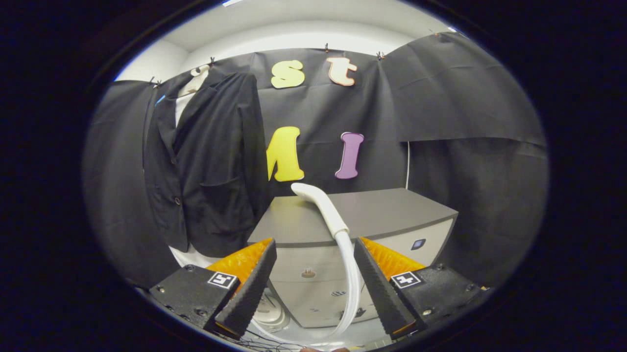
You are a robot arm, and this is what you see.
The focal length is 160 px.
Q1. How far does the camera sit from point column 380, row 207, in centimetres?
A1. 42

Q2. Need depth of point column 298, row 260 from the camera. I need it in centimetres.
A2. 27

Q3. What's the as-the-crow-flies distance from point column 265, row 211 to point column 327, row 63, in centimetres?
A3. 98

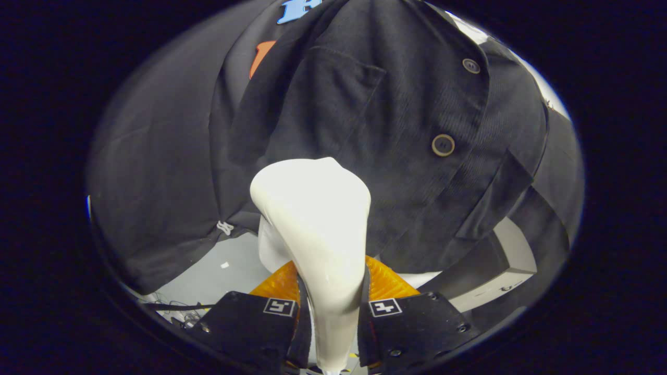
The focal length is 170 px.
Q4. How far does the camera sit from point column 390, row 283, in centimetres?
A4. 9

Q5. Need depth of point column 201, row 205 from the camera. I need it in centimetres.
A5. 67

Q6. What's the as-the-crow-flies distance from point column 219, row 265 to point column 390, row 283, in centimetres?
A6. 113

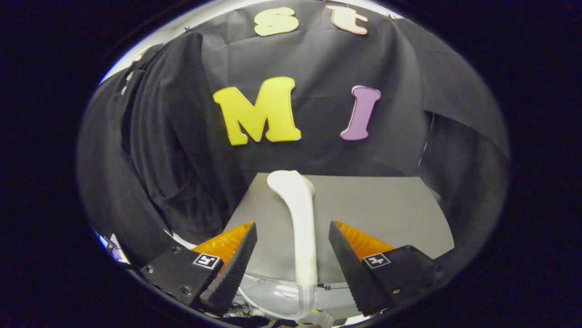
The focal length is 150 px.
Q7. How far does the camera sit from point column 307, row 167, in centimetres?
A7. 70

Q8. Need depth of point column 310, row 104 from the camera. I need it in centimetres.
A8. 53

Q9. What's the as-the-crow-flies distance from point column 251, row 167 to point column 298, row 76, in centimetres?
A9. 52

